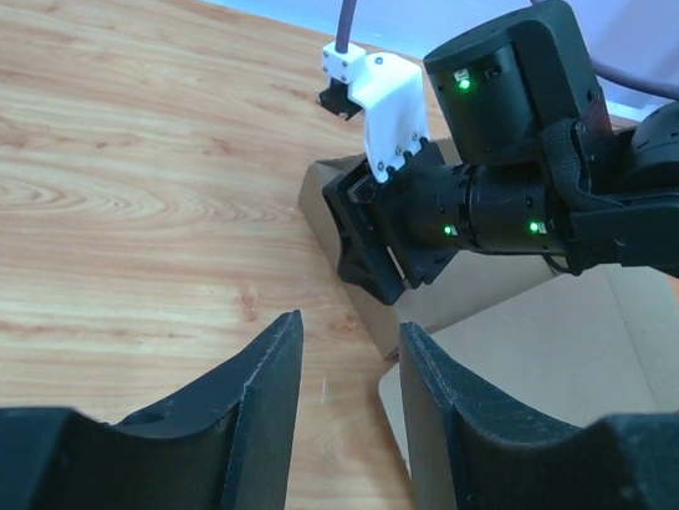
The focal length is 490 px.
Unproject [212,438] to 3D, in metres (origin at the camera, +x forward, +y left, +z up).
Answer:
(0.061, 0.016, -0.023)

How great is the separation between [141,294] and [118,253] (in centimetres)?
4.3

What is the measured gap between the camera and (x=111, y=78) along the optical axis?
506 mm

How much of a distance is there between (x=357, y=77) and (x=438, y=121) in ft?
1.229

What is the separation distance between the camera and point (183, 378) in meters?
0.372

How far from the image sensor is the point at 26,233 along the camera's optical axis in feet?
1.296

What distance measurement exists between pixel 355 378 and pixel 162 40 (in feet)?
1.429

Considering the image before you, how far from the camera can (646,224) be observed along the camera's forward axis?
215mm

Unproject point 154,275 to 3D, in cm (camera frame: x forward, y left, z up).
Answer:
(40.9, 15.5, -1.7)

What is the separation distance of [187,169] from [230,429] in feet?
1.444

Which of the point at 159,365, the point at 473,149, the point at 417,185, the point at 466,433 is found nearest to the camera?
the point at 466,433

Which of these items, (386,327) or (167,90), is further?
(167,90)

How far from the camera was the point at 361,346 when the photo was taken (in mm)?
432

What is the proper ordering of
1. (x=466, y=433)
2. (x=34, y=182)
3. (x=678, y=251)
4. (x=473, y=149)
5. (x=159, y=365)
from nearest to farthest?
(x=466, y=433) < (x=678, y=251) < (x=473, y=149) < (x=159, y=365) < (x=34, y=182)

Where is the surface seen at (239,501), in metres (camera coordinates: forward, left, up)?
(0.072, 0.015, -0.037)

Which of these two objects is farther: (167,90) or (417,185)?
(167,90)

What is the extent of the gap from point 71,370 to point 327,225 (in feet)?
0.786

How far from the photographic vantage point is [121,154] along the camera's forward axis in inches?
18.17

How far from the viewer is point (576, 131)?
0.734 ft

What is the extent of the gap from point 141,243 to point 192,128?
14.7 centimetres

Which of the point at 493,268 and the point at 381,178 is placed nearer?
the point at 381,178

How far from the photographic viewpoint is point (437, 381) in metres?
0.093

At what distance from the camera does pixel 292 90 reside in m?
0.583
